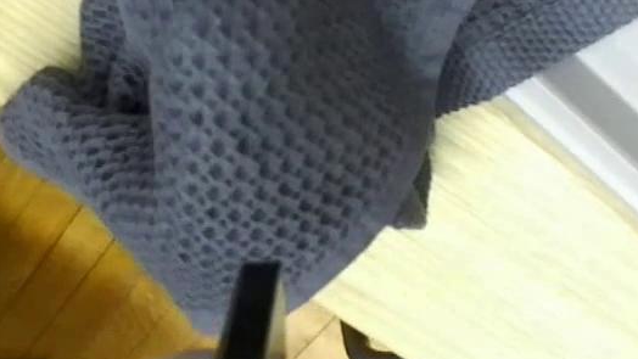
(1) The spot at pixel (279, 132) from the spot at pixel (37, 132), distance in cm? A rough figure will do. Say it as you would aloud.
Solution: Eleven centimetres
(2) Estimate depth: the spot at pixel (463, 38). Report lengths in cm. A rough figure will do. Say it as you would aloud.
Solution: Twenty-five centimetres
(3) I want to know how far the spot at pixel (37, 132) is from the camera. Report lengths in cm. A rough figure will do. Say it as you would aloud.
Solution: Twenty-seven centimetres
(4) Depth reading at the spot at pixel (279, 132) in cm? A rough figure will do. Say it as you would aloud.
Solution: Nineteen centimetres
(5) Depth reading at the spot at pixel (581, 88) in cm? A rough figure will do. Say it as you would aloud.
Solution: Twenty-six centimetres
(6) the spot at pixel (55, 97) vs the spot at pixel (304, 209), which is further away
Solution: The spot at pixel (55, 97)
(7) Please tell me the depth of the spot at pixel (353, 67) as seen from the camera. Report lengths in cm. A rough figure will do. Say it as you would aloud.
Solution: Twenty-one centimetres
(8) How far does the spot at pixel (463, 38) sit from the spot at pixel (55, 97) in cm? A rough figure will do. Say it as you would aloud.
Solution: Twelve centimetres
